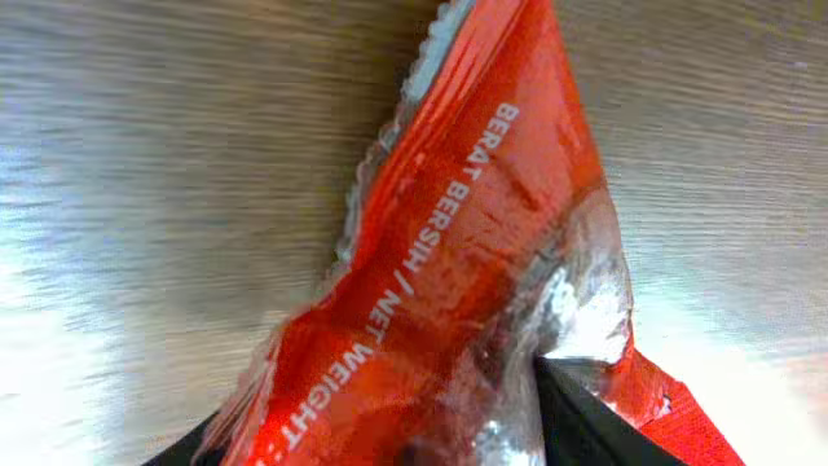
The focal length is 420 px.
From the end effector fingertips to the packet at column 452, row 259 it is 0.038 meters.
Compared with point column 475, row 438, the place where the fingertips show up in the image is higher.
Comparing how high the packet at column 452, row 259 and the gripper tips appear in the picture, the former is higher.
